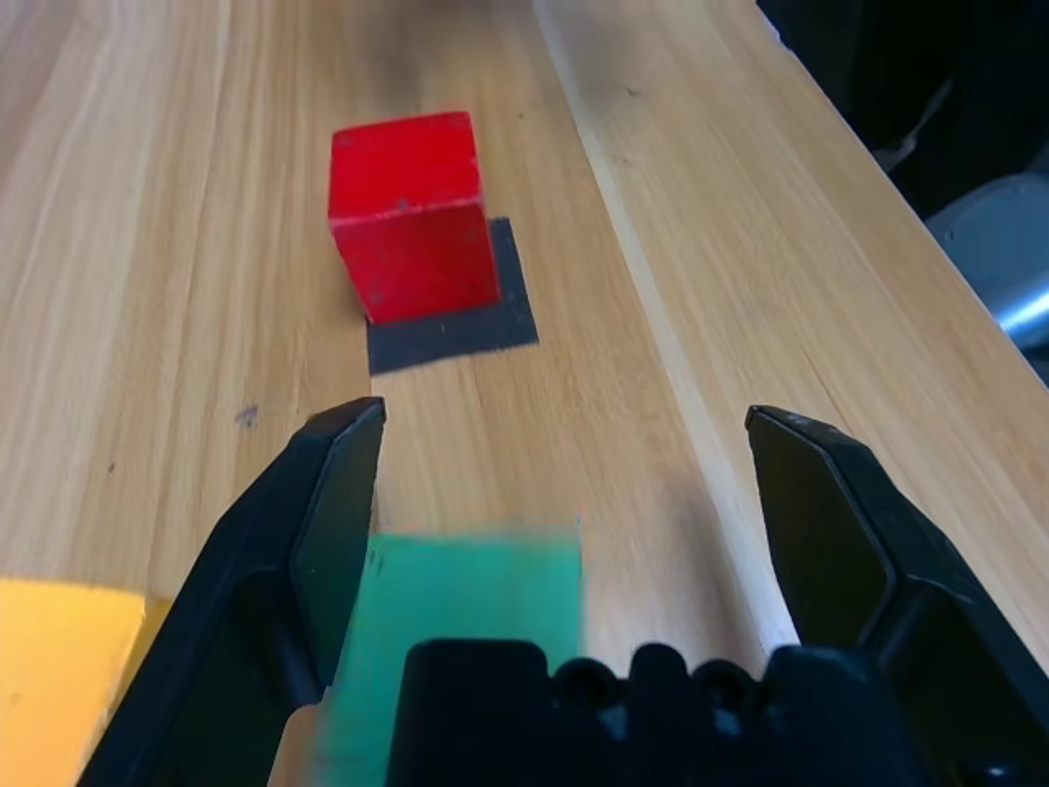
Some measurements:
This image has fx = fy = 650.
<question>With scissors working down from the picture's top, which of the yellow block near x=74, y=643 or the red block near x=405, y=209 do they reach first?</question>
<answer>the red block</answer>
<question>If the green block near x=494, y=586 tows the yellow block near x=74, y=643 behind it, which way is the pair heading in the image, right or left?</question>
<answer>right</answer>
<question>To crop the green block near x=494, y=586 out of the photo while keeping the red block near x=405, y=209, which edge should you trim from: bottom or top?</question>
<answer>bottom</answer>
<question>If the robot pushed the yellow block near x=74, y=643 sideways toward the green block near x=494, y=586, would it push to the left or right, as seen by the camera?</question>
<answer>right</answer>
